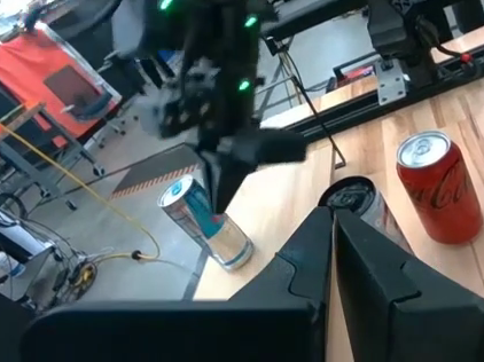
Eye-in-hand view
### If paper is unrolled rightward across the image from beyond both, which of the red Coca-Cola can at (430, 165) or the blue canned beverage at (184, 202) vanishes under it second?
the red Coca-Cola can

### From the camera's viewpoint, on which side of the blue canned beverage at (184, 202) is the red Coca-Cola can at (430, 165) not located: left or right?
left

